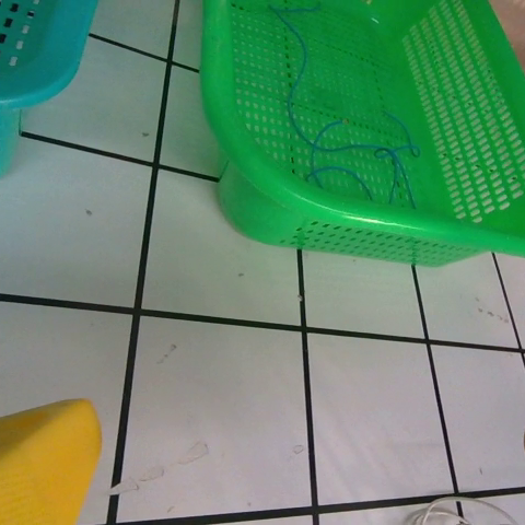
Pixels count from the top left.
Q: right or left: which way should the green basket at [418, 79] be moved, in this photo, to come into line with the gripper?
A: left
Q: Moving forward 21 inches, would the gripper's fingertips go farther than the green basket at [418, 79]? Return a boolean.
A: True
